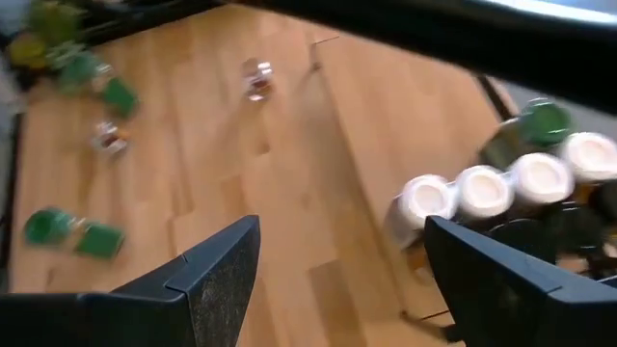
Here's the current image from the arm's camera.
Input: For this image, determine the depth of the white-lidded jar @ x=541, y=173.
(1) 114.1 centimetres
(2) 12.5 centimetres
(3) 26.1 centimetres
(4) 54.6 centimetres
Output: 3
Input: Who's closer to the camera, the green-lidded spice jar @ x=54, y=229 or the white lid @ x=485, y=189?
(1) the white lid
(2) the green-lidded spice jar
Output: 1
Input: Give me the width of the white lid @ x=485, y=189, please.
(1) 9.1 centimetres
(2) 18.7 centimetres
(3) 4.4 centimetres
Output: 3
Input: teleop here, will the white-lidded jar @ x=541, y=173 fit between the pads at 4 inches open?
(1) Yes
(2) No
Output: 1
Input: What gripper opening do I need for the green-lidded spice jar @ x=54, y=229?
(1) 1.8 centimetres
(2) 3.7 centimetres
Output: 2
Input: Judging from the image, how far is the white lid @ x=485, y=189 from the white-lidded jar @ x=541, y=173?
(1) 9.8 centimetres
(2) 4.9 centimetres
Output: 2
